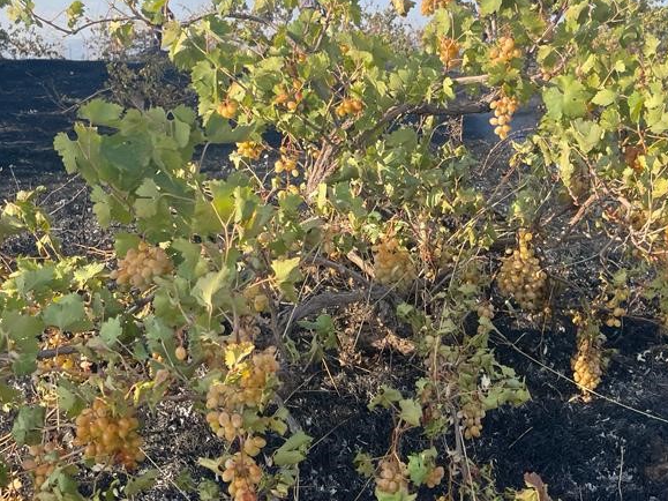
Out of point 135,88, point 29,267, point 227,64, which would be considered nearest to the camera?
point 29,267

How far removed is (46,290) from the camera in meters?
1.74

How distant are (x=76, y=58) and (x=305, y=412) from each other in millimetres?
9536

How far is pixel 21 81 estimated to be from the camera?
8878 millimetres

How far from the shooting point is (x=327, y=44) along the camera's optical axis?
262 cm

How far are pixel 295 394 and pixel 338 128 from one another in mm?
986

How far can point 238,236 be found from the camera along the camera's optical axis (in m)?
1.51

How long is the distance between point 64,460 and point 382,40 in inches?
64.2

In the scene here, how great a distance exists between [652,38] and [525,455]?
5.34ft

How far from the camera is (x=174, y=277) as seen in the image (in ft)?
5.06

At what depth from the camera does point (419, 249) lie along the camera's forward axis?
2767mm

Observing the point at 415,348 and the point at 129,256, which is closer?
the point at 129,256

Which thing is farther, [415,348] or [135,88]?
[135,88]

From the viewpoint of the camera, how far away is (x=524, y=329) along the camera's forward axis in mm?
3211

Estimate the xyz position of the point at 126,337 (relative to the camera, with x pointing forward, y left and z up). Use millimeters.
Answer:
(1932, 513, -215)

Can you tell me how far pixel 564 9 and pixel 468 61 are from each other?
41cm

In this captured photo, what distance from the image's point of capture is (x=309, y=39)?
261cm

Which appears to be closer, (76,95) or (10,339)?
(10,339)

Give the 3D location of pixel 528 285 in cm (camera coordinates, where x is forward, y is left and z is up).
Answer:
(291, -79, -14)

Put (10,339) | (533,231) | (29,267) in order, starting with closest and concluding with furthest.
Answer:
(10,339) → (29,267) → (533,231)

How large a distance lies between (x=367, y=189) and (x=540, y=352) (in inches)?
40.9

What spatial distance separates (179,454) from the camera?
254 cm

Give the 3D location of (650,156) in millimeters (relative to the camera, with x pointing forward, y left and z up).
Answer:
(2351, -1062, 315)
